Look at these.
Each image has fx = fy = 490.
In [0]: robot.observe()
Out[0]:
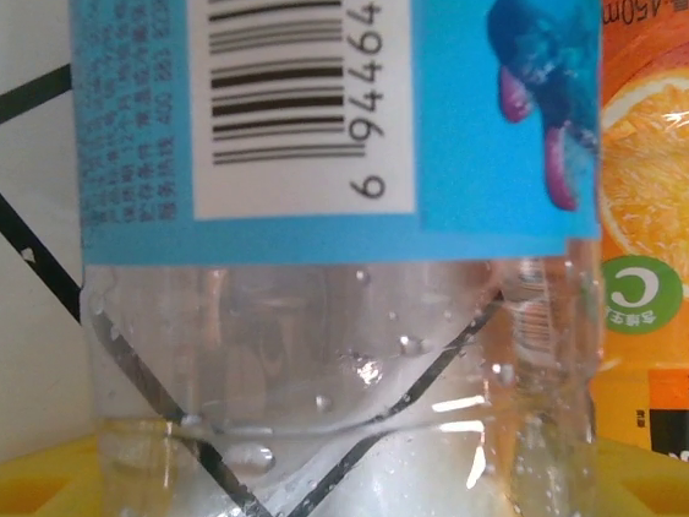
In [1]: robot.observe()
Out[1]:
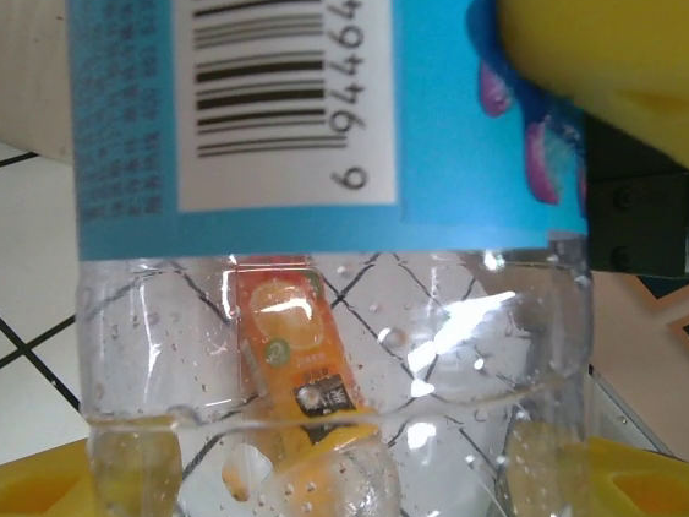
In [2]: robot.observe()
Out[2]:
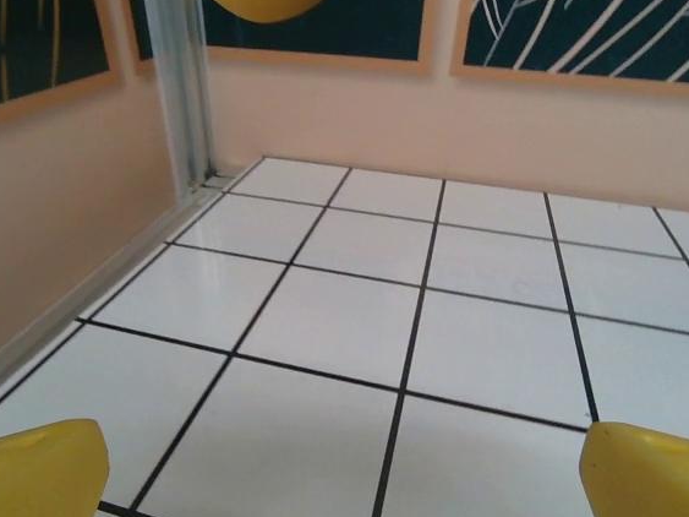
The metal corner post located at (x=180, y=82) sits 491 mm from the camera.
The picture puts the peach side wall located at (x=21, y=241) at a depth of 332 mm.
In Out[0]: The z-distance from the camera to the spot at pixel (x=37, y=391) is 83 mm.
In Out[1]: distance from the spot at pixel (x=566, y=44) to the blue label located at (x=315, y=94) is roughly 24 mm
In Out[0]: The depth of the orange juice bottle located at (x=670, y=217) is 90 mm.
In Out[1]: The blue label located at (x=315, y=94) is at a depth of 50 mm.
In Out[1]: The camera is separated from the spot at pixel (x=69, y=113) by 270 mm.
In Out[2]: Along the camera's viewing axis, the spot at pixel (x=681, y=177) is 457 mm out.
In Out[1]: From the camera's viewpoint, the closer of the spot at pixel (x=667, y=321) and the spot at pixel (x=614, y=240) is the spot at pixel (x=614, y=240).
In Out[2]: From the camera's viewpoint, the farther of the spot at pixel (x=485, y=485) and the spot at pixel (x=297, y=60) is the spot at pixel (x=297, y=60).
